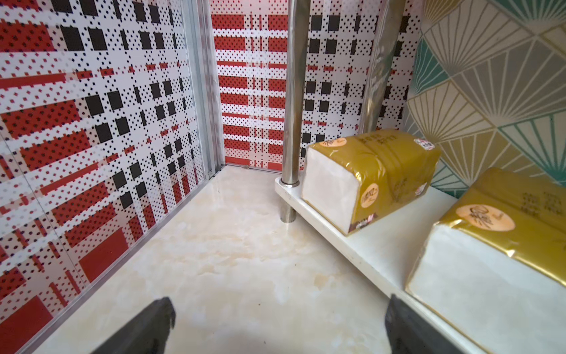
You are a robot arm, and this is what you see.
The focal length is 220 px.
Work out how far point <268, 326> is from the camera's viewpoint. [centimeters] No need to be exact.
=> approx. 23 cm
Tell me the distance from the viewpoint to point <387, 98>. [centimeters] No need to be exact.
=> approx. 45 cm
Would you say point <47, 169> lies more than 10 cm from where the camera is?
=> yes
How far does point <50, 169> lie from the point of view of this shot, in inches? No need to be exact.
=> approx. 10 in
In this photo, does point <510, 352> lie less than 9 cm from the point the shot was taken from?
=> no
